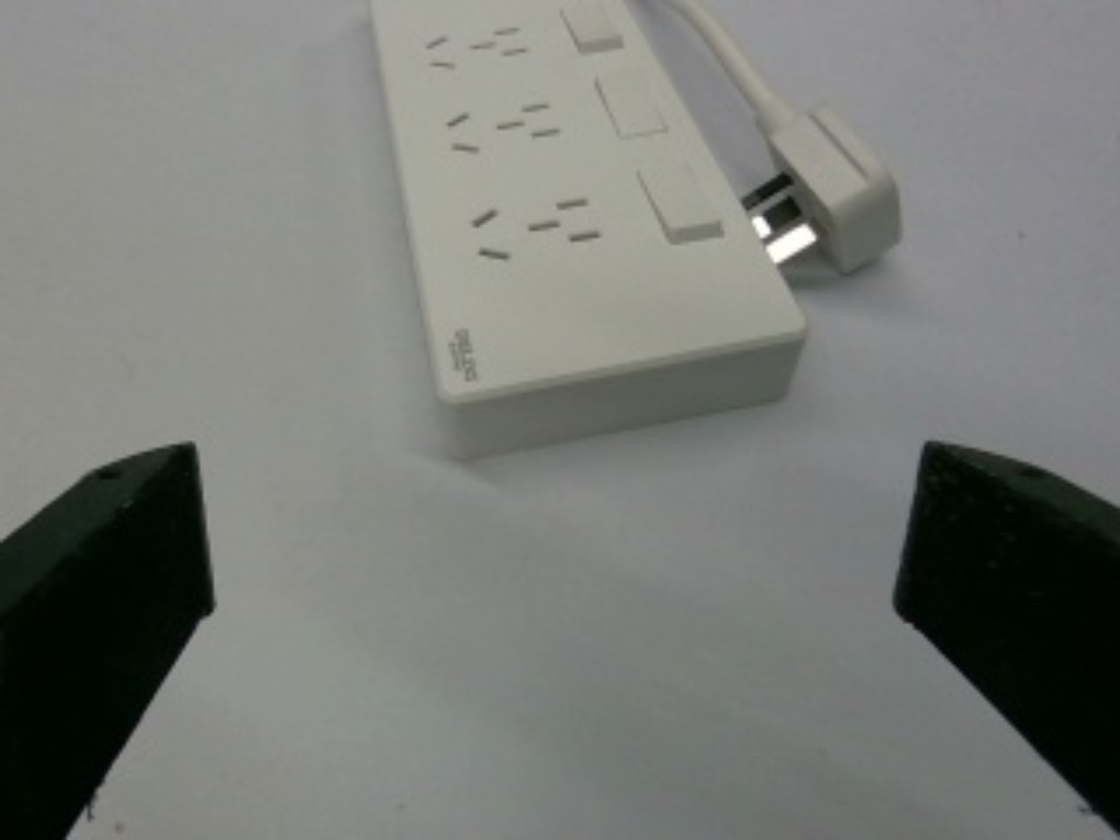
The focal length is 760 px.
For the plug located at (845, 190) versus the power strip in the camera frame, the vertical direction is up.
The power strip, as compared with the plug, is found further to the left in the image.
